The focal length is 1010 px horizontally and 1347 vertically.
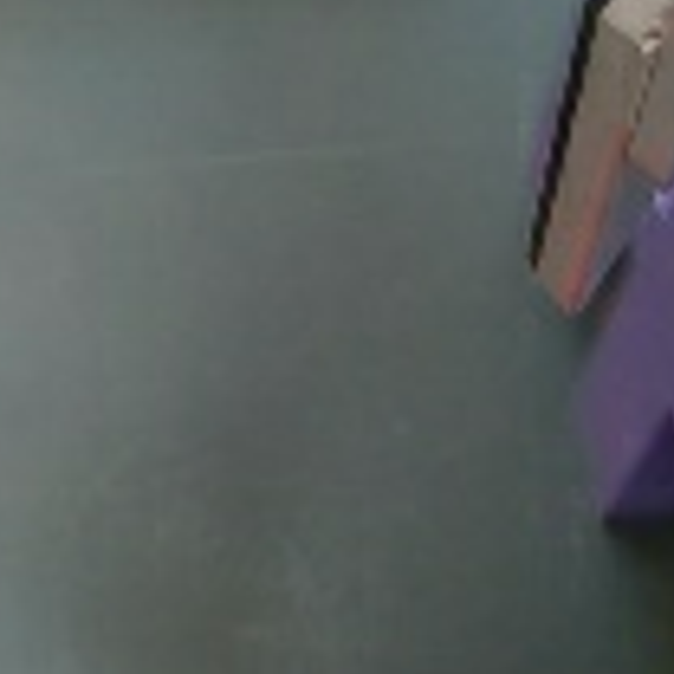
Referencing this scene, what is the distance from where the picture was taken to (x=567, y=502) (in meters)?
0.291

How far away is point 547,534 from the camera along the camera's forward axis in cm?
28.6

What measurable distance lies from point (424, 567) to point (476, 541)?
0.016 meters

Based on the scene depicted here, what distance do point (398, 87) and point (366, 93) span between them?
12 millimetres

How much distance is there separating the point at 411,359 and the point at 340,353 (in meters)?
0.021

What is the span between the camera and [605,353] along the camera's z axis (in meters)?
0.282

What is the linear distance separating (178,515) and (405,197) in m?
0.107

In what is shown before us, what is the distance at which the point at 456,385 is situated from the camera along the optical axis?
0.301m

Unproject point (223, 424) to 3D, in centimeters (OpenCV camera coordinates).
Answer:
(-3.2, 1.8, 28.8)

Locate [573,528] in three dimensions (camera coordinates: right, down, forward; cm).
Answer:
(6.6, 3.9, 28.8)

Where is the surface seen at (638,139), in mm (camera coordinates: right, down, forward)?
(35, -18, 119)

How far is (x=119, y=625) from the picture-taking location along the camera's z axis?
0.863 feet

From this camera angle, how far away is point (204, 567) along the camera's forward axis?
271 mm

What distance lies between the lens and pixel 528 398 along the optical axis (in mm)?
302

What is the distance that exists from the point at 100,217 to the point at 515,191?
13.3 centimetres

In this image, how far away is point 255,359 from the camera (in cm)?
29.7

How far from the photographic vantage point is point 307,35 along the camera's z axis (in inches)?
13.66

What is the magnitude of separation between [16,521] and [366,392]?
0.101 m
